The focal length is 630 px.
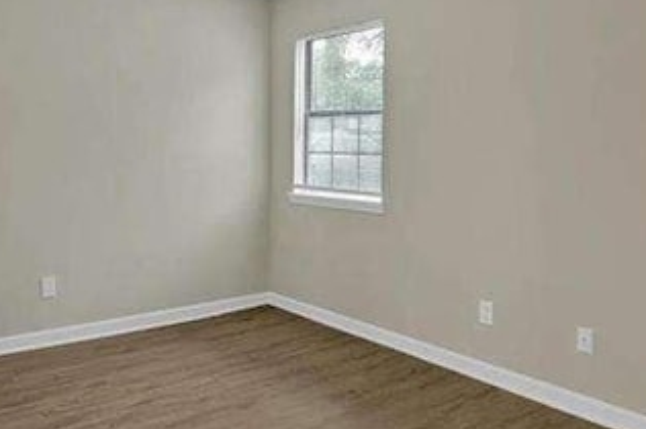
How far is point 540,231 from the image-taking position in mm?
3342

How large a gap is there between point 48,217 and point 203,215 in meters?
1.16

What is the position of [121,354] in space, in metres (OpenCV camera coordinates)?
(-1.24, 0.85, 3.85)

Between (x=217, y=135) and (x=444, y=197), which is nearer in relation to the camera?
(x=444, y=197)

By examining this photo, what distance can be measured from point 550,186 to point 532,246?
323 millimetres

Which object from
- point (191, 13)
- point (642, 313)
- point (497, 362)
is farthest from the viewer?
point (191, 13)

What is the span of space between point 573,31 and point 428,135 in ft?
3.31

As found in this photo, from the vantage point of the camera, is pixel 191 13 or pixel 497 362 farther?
pixel 191 13

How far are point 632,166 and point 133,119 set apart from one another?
296 centimetres

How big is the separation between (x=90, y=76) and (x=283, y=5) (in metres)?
1.64

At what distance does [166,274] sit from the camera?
4495mm

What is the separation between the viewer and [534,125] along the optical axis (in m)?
3.29

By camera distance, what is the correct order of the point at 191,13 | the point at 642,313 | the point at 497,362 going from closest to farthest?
1. the point at 642,313
2. the point at 497,362
3. the point at 191,13

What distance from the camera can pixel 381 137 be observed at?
4150mm

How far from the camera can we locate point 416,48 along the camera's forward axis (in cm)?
382

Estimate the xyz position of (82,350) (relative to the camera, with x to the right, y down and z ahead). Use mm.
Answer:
(-1510, 840, 3894)

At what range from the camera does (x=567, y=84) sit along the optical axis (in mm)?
3136

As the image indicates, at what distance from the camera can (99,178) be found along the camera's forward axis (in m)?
4.07

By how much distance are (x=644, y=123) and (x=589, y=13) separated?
573 millimetres

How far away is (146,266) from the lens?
14.3 feet

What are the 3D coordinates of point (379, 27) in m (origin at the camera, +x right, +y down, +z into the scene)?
(0.36, -1.24, 4.08)

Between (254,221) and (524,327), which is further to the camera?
(254,221)

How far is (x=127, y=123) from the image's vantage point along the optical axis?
416 cm
